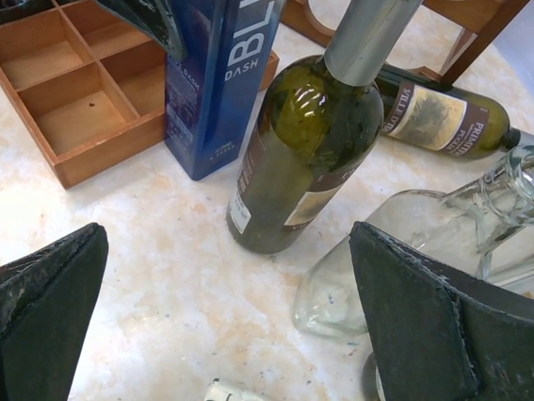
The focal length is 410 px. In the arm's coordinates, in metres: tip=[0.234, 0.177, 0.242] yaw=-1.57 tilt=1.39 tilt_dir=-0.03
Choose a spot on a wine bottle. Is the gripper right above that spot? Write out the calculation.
Wine bottle: pixel (317, 126)
Where the gripper would land: (181, 333)
Gap right in the image ≈ 0.056 m
Gap up in the image ≈ 0.081 m
Image right, in the arm's axes = (cos(yaw), sin(yaw)) = (cos(-1.57), sin(-1.57)) = (0.001, -1.000)
Image up, in the arm's axes = (-sin(yaw), cos(yaw)) = (1.000, 0.001)
Move = gap right × image right + gap up × image up = 0.056 × (0.001, -1.000) + 0.081 × (1.000, 0.001) = (0.081, -0.056) m
Goal = tip + move = (0.234, 0.177) + (0.081, -0.056) = (0.315, 0.121) m
Length of the move = √(0.081² + (-0.056)²) = 0.098 m
Lined up (within 0.02 m)? 0.098 ≥ 0.02, so no
